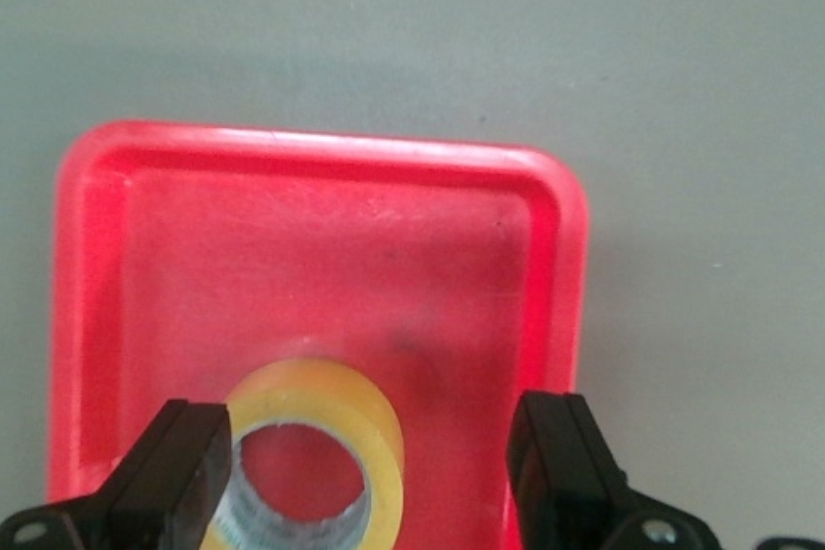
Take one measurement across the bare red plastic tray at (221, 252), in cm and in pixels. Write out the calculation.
Actual size ≈ 26.4 cm
Edges: (52, 349), (570, 384)
Size in the image = √((570 - 52)² + (384 - 349)²) = 519 px
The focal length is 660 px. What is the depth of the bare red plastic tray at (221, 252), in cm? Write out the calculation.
Depth = focal length × actual size / size in the image = 660 × 26.4 / 519 = 33.6 cm
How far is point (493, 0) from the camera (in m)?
0.34
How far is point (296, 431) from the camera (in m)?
0.36
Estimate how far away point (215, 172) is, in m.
0.35
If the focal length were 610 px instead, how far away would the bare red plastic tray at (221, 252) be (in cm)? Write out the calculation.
Depth = focal length × actual size / size in the image = 610 × 26.4 / 519 = 31.0 cm
